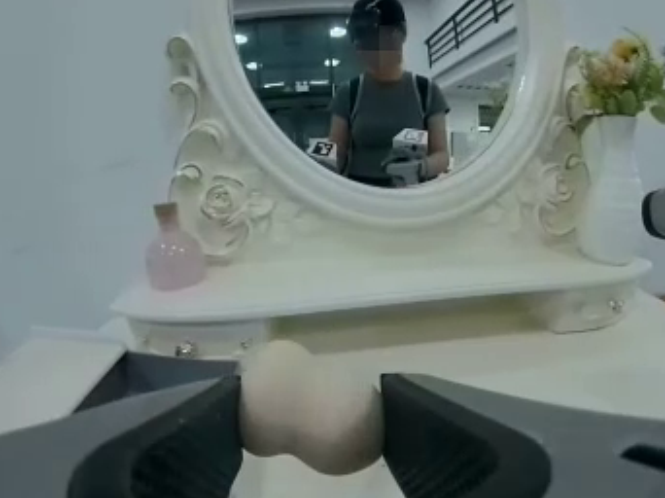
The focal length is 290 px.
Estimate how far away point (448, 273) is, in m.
0.340
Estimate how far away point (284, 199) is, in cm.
39.0
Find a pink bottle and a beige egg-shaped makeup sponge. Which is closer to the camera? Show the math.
Pink bottle: at (174, 251), depth ≈ 33.8 cm
Beige egg-shaped makeup sponge: at (308, 405), depth ≈ 7.9 cm
Depths: 7.9 < 33.8
Closer to the camera: beige egg-shaped makeup sponge
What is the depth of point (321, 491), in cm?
17.6
